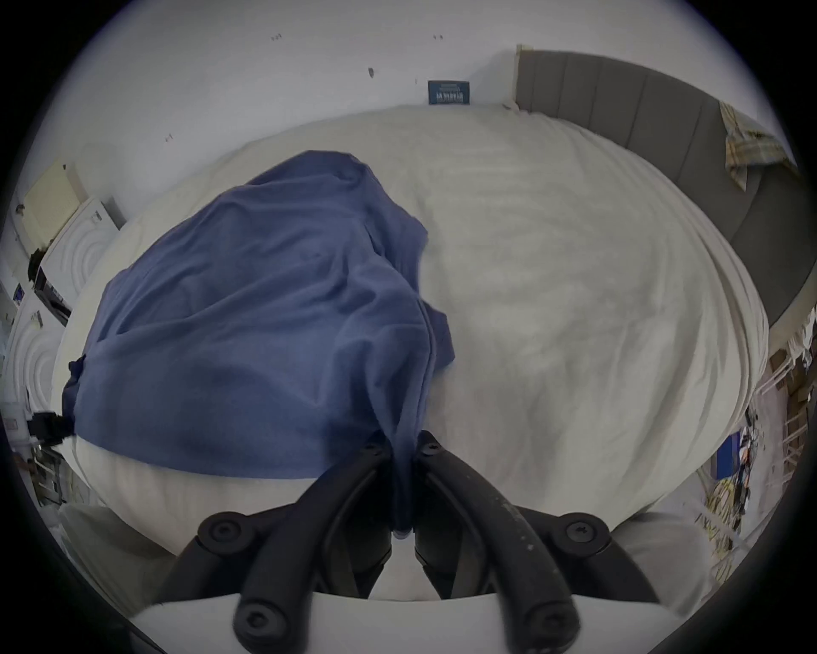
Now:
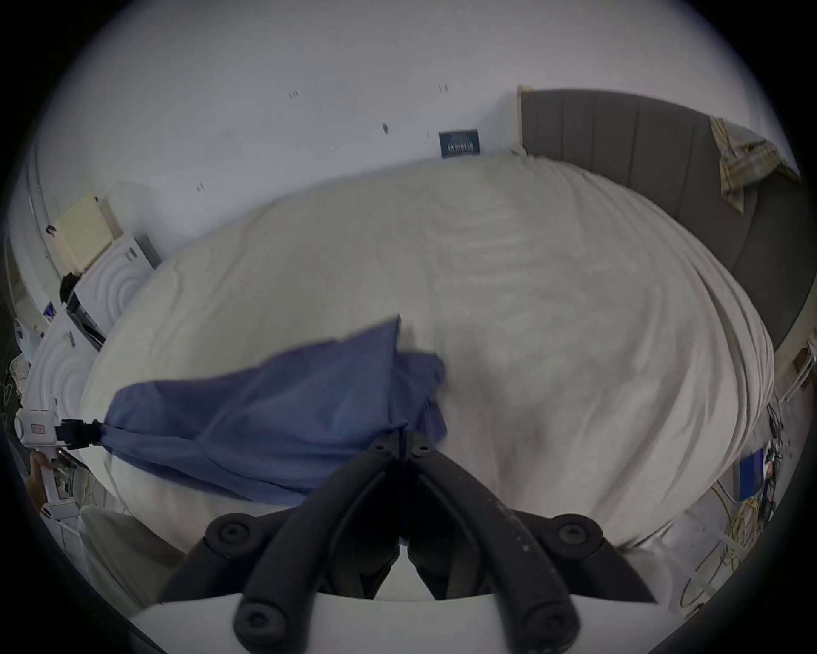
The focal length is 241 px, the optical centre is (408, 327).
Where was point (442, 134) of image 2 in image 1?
[431, 82]
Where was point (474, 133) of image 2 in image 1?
[465, 84]
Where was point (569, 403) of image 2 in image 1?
[596, 334]
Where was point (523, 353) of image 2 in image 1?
[537, 274]
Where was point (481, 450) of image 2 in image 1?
[502, 385]
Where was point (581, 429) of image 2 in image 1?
[611, 364]
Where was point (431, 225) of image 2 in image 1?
[421, 151]
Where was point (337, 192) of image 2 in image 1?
[314, 130]
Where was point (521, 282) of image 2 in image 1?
[526, 207]
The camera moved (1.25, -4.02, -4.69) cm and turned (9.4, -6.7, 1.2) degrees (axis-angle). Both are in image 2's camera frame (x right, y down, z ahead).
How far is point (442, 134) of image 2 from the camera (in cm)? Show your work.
In image 1: (431, 82)
Lens distortion: too large to triangulate
Estimated depth ≈ 82.0 cm
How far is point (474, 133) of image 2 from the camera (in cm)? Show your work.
In image 1: (465, 84)
Lens distortion: too large to triangulate
Estimated depth ≈ 81.6 cm
